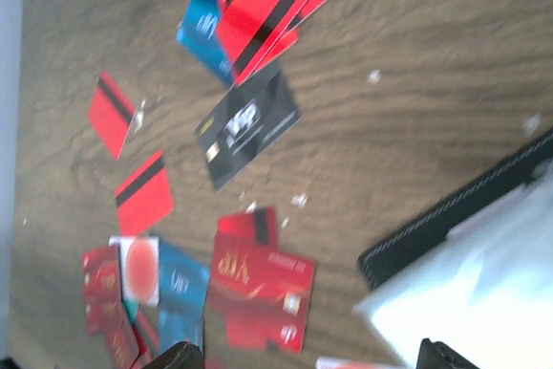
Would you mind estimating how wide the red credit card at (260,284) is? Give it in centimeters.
5.7 centimeters
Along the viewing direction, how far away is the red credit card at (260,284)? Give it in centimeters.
23.0 centimeters
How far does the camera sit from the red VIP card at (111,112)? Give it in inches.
14.0 inches
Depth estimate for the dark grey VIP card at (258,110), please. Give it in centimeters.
23.2 centimeters
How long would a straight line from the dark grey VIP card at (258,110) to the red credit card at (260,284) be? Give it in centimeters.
10.8 centimeters
